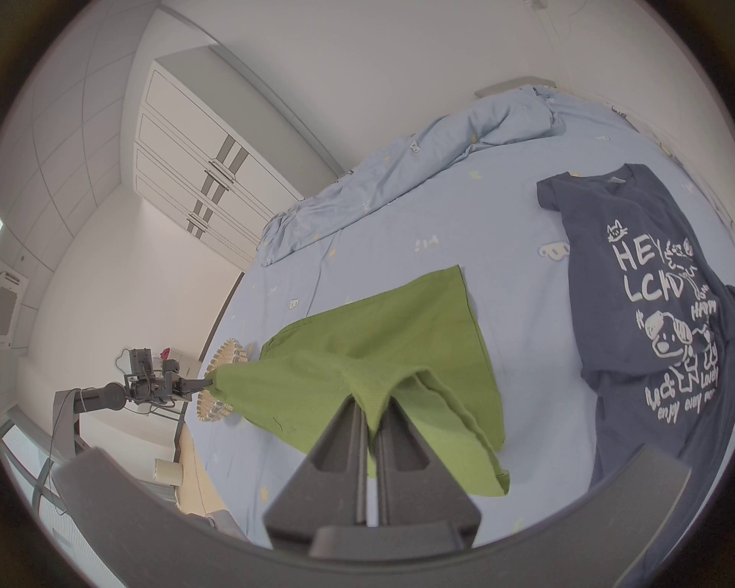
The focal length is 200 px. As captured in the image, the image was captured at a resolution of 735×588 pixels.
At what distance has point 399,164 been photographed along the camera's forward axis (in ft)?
1.73

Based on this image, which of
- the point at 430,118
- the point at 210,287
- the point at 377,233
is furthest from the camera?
the point at 210,287

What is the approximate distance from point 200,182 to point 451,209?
1812 mm

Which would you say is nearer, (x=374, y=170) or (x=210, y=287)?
(x=374, y=170)

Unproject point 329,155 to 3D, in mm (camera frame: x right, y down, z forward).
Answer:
(-300, -1113, 1387)

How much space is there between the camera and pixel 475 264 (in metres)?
0.29

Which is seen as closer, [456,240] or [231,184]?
[456,240]

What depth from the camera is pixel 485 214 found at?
0.32m

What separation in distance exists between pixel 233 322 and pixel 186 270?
2.23 m

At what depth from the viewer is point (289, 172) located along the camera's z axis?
1.13 m

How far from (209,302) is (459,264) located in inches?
126.64

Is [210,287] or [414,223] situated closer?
[414,223]

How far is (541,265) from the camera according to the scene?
0.712 feet

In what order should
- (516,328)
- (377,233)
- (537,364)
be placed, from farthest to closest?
1. (377,233)
2. (516,328)
3. (537,364)

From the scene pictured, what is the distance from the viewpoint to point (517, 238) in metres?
0.26

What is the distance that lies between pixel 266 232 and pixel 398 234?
0.97 m

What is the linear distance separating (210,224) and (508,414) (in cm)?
232.3

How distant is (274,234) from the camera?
3.394ft

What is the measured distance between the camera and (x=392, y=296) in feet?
1.10

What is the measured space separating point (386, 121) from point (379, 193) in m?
1.05

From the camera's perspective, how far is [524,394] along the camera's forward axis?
16.4 centimetres

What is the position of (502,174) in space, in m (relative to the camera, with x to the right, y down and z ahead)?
(0.299, -0.263, 0.340)

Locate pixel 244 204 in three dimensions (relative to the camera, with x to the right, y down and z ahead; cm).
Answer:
(-95.0, -69.9, 131.1)
